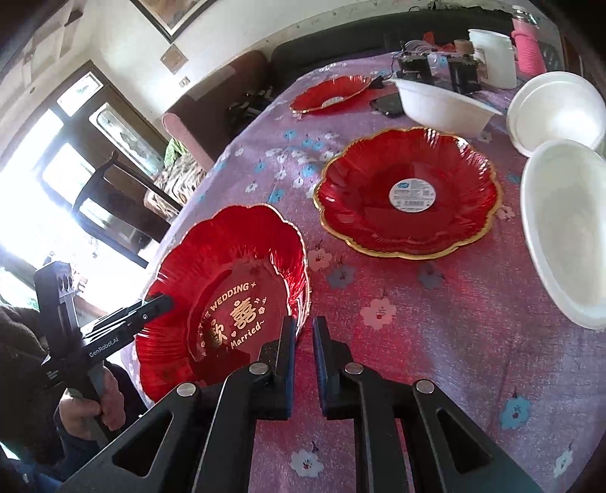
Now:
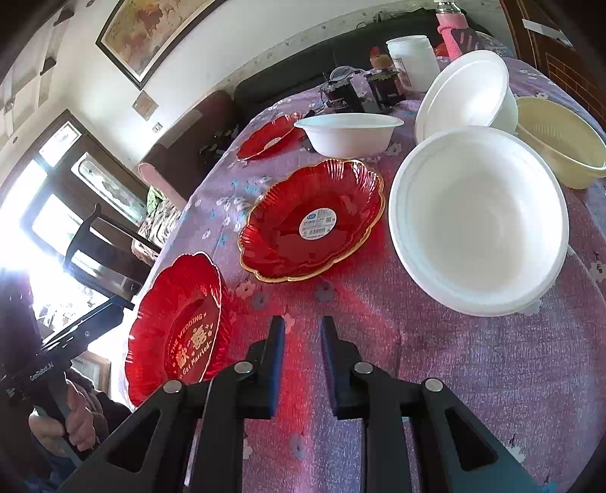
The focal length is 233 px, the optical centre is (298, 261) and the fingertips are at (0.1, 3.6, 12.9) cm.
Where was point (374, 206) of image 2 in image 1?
[487, 191]
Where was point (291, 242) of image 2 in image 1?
[381, 211]
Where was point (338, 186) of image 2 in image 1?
[435, 158]
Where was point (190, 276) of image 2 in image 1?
[232, 234]
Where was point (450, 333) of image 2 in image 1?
[549, 340]
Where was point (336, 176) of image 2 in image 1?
[433, 147]
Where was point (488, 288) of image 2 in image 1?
[584, 301]
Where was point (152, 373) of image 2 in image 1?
[173, 352]
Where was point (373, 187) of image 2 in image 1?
[482, 170]
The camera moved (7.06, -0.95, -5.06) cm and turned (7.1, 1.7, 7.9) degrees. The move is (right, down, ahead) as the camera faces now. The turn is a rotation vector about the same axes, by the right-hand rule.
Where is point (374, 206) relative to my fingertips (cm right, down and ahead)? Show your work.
Same point in image 1: (487, 191)
Lens distortion: too large to triangulate
Depth ~ 19.0 cm
Right of the camera ~ 6.6 cm
Down from the camera ~ -4.8 cm
From the fingertips = (right, down, depth) - fingertips = (6.6, -4.8, 19.0) - (0.1, 3.6, 12.9) = (6.5, -8.4, 6.1) cm
If I closed now, would that point be between the fingertips? no
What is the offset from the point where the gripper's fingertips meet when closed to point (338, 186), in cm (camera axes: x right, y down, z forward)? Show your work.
Same point in image 1: (435, 158)
Lens distortion: too large to triangulate
Depth ~ 25.1 cm
Right of the camera ~ 4.4 cm
Down from the camera ~ -8.6 cm
From the fingertips = (right, down, depth) - fingertips = (4.4, -8.6, 25.1) - (0.1, 3.6, 12.9) = (4.3, -12.2, 12.2) cm
If I closed now, would that point be between the fingertips? no
